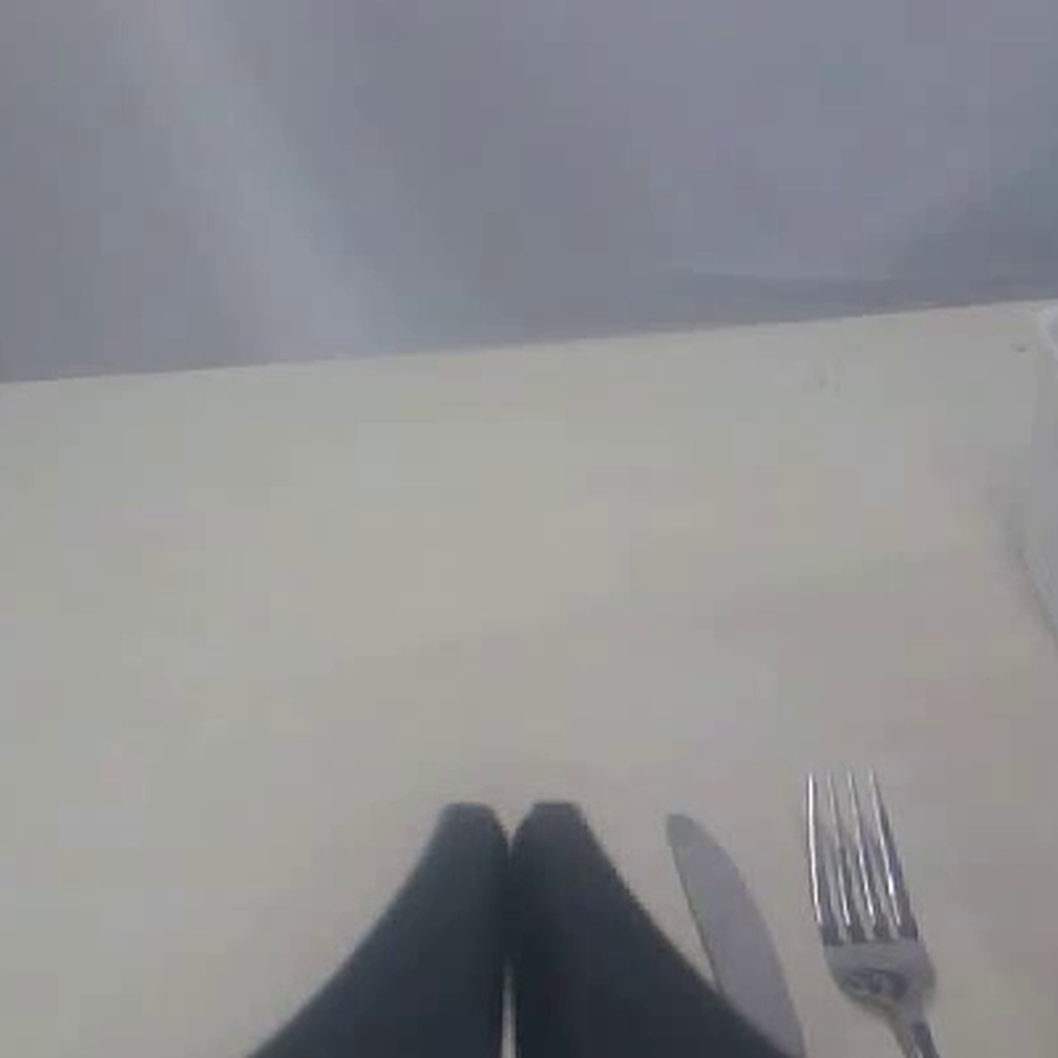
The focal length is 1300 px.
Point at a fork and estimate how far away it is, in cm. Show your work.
Location: (874, 945)
Edges: (839, 986), (930, 958)
Span in pixels = sqrt((930 - 839)^2 + (986 - 958)^2) = 95 px
Real span: about 2.6 cm
Distance from the camera = focal length * real span / span in pixels = 1300 * 2.6 / 95 = 35.6 cm
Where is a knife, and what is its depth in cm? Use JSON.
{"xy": [731, 927], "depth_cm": 34.9}
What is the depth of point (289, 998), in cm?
33.5
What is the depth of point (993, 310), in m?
0.707
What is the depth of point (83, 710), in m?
0.439
